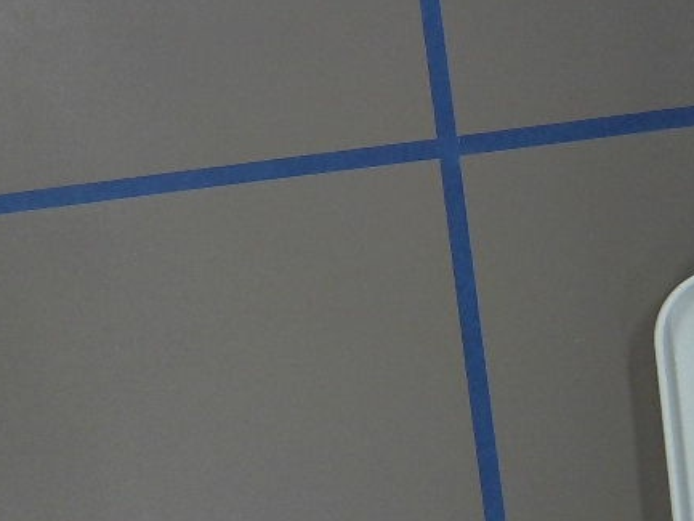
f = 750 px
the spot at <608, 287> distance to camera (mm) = 357
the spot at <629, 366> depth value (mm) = 357
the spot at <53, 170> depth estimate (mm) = 387
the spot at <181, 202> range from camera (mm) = 380
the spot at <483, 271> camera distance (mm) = 364
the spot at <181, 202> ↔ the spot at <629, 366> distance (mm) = 235
